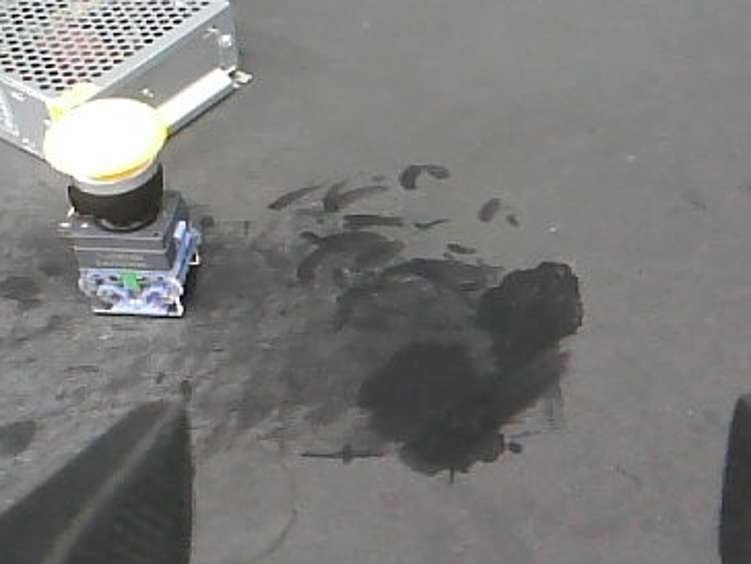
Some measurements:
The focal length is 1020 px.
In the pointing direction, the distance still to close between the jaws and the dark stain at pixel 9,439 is one hundred ninety millimetres.
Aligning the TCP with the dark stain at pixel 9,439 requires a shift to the left.
